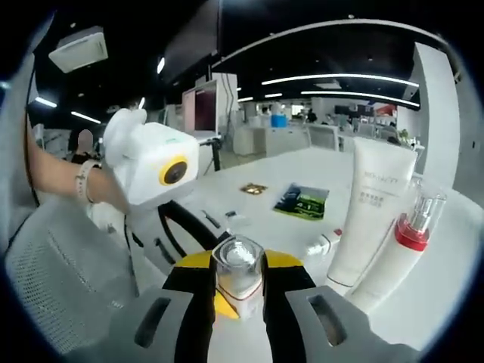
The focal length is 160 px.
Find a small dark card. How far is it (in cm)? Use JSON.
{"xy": [254, 188], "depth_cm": 46.9}
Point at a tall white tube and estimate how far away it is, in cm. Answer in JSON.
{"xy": [370, 212], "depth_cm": 10.0}
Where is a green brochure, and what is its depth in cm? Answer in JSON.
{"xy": [302, 200], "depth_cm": 37.7}
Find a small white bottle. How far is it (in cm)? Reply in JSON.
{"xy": [321, 246], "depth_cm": 20.6}
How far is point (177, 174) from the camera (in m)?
0.120
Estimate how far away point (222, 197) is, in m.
0.436
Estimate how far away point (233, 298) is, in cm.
9.0
